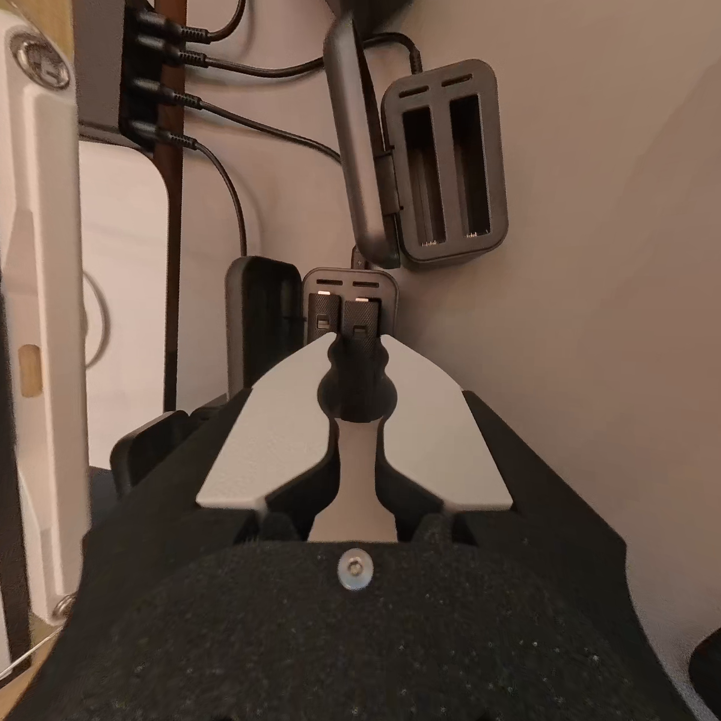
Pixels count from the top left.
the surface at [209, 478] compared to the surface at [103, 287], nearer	the surface at [209, 478]
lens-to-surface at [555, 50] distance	16 centimeters
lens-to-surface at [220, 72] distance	18 centimeters
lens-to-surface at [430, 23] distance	16 centimeters
